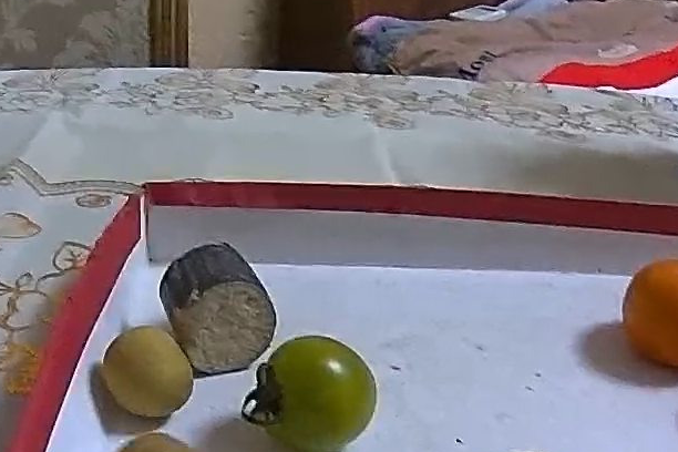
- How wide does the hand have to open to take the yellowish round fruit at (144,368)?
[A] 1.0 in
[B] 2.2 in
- A
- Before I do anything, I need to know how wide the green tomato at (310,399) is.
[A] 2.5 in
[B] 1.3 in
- B
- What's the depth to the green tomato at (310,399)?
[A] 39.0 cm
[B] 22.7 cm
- B
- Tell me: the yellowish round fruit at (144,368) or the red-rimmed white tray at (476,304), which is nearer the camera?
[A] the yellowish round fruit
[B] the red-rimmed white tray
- A
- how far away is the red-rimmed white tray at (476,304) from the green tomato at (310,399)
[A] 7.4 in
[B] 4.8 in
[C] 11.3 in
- B
